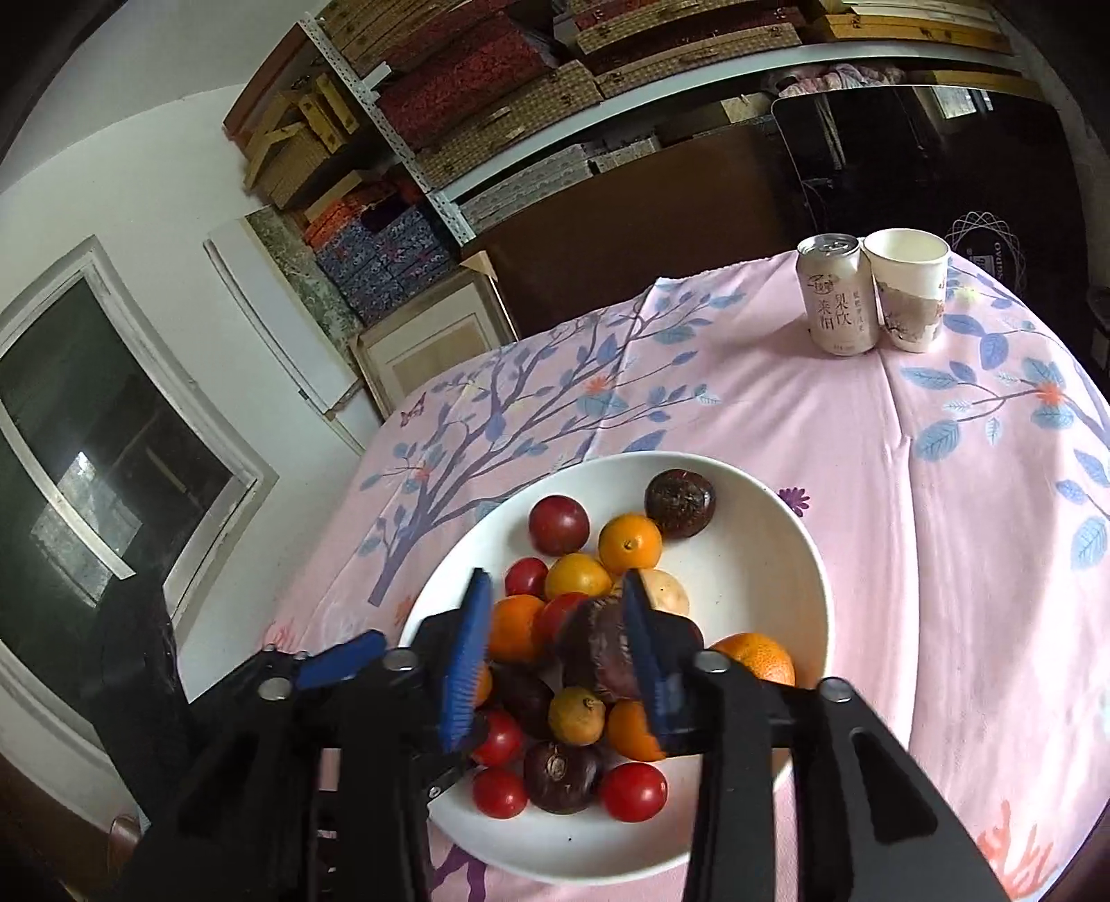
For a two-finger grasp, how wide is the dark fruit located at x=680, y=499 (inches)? Around 1.6 in across.
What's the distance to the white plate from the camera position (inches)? About 8.1 in.
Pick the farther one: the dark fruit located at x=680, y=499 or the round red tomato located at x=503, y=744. The dark fruit is the more distant one.
